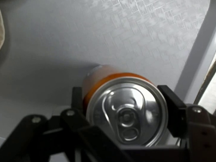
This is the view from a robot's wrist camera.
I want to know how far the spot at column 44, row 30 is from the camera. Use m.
about 0.245 m
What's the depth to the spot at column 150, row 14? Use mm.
about 256 mm
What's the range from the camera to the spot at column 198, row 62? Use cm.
about 26.7 cm
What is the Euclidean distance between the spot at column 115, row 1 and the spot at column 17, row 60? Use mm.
about 134 mm
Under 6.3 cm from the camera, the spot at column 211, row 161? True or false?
false
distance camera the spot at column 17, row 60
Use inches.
about 9.7 in
